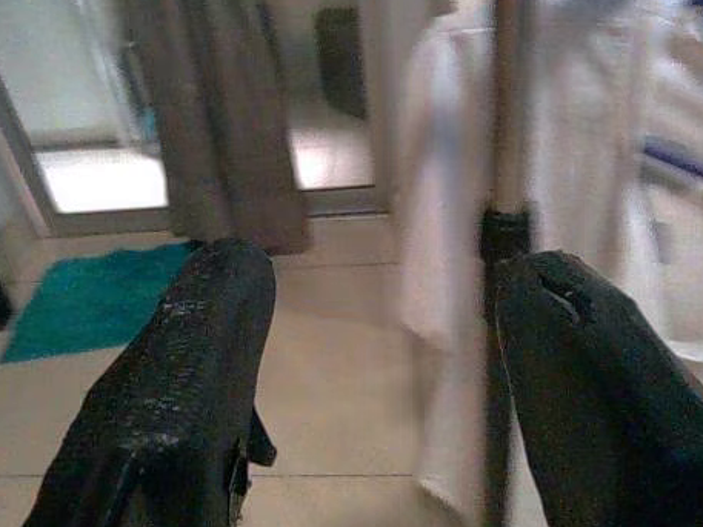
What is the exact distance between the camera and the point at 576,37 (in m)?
0.332

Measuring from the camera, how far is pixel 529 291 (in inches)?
3.55

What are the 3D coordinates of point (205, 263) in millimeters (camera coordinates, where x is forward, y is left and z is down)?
(87, 20, 0)

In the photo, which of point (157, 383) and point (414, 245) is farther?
point (414, 245)

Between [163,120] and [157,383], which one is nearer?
[157,383]

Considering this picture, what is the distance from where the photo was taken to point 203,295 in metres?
0.079

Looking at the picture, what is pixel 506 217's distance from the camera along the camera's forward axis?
0.327 metres

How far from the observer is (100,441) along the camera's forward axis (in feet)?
0.201

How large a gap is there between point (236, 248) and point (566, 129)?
0.308 metres

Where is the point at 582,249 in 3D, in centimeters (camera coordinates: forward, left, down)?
(38.1, -13.8, -0.9)

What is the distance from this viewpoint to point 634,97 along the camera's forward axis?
0.323 metres

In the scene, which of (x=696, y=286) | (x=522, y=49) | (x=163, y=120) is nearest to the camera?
(x=522, y=49)

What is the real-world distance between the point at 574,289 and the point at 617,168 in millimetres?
293

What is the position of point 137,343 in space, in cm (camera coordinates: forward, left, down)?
(7.3, 2.5, 0.9)

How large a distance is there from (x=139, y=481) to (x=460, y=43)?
14.80 inches

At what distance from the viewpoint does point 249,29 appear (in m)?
1.124

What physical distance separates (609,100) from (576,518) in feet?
0.998

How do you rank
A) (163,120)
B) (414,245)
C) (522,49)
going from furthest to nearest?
(163,120) → (414,245) → (522,49)

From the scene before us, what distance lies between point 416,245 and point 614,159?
0.543 feet

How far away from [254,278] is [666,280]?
1.100 feet

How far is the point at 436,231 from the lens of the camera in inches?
17.88

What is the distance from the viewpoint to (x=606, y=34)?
1.052ft

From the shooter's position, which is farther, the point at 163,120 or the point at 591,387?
the point at 163,120
